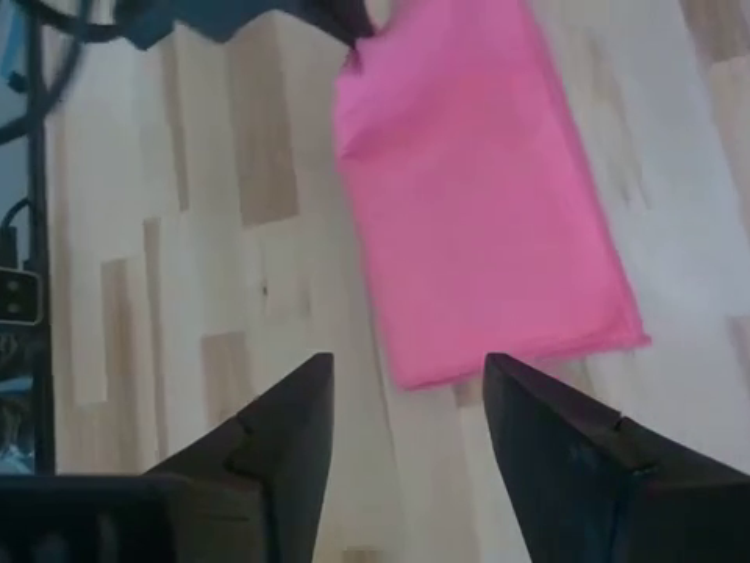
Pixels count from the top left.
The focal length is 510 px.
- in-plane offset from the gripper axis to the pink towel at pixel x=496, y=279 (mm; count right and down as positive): 72, 51
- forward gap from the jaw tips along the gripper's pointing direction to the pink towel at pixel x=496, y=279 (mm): 199
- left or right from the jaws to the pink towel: right
